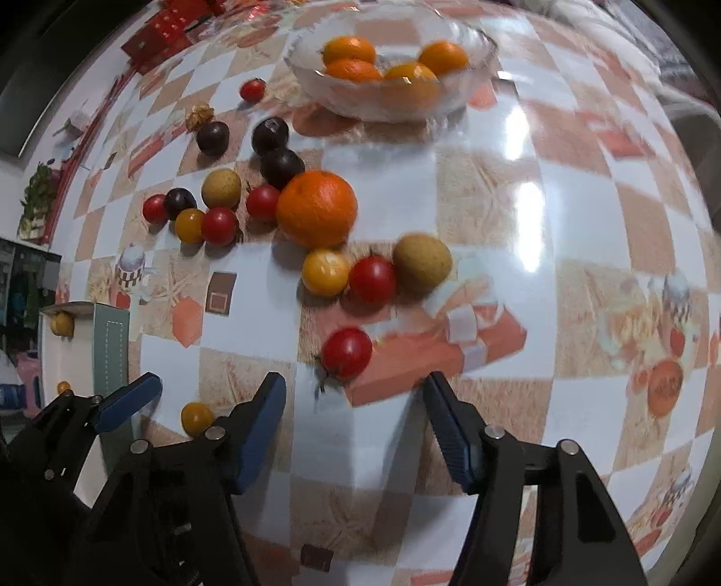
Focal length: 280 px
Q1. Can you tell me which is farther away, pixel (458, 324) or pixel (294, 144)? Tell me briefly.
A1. Looks like pixel (294, 144).

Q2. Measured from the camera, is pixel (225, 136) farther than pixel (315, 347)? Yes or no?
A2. Yes

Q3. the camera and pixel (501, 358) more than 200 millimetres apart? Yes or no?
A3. No

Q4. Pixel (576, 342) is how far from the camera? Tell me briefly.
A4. About 111 millimetres from the camera.

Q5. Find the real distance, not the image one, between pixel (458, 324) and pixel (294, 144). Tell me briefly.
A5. About 148 millimetres apart.

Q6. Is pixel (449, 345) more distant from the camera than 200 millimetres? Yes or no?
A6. No

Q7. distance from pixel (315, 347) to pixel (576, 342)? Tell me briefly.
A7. It comes to 138 millimetres.

